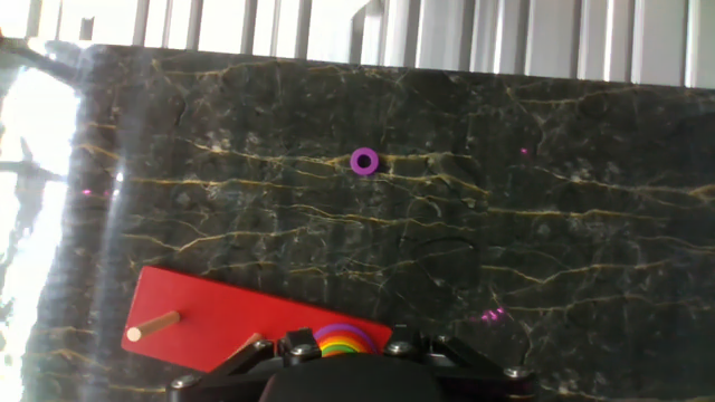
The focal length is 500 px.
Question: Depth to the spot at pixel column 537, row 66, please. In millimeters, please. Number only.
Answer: 363

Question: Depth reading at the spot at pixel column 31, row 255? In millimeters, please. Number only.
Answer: 359

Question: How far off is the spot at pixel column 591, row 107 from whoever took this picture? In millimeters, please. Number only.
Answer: 360

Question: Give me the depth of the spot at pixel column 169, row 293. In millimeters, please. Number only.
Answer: 343

